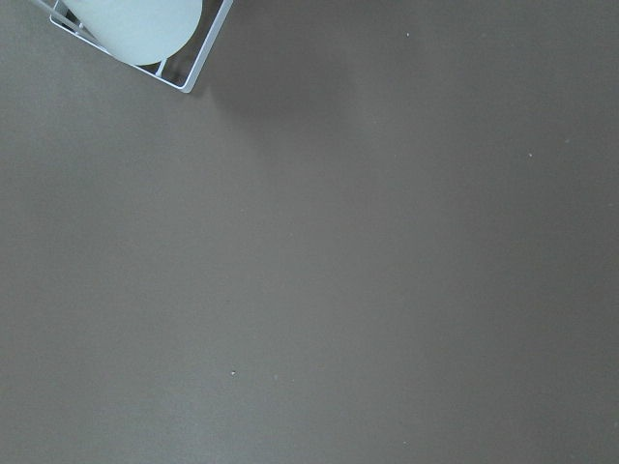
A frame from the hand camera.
The depth at the surface at (198,340) is 39.2 cm.
The estimated distance from the surface at (502,253) to the surface at (451,352) is 9.1 cm.
Of the pair the surface at (175,21) and the surface at (521,141), the one farther out is the surface at (521,141).
The picture puts the surface at (502,253) at a depth of 36.5 cm.
Looking through the camera, the surface at (107,211) is about 39.3 cm away.
The distance separating the surface at (175,21) and the surface at (457,201) is roughly 24.5 cm.
The surface at (451,352) has a depth from the camera of 37.3 cm.
The surface at (457,201) lies at roughly 36.7 cm from the camera.
